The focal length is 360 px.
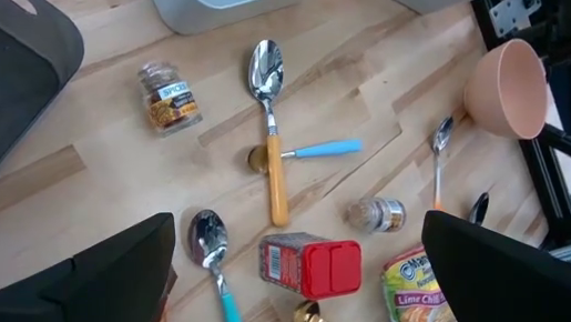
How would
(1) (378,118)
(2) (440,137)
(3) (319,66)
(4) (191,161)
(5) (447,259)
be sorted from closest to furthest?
1. (5) (447,259)
2. (4) (191,161)
3. (3) (319,66)
4. (1) (378,118)
5. (2) (440,137)

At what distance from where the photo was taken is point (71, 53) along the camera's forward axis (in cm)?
28.1

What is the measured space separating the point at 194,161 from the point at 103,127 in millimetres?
84

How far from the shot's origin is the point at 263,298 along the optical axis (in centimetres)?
36.7

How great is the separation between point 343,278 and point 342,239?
0.111 meters

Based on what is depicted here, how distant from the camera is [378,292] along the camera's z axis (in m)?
0.459

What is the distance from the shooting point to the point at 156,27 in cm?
32.3

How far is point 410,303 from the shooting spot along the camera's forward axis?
43.4 cm

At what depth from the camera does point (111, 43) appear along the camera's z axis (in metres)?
0.300

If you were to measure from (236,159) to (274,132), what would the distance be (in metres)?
0.049

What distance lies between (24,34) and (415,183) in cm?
47.2

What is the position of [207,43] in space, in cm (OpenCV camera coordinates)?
(-7.7, -11.5, 35.1)

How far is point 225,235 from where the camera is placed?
328mm

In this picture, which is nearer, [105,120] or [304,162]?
[105,120]

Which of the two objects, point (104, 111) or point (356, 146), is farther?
point (356, 146)

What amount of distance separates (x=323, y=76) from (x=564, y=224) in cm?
61.3

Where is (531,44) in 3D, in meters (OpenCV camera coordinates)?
(0.399, -0.188, 0.599)

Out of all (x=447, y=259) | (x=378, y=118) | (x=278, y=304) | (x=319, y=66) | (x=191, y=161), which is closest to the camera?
(x=447, y=259)

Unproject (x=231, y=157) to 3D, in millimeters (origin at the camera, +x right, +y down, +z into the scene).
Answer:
(-55, -4, 357)

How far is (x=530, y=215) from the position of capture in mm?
693

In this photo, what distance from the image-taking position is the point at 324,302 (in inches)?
16.14

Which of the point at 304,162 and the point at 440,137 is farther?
the point at 440,137

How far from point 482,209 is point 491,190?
6.6cm
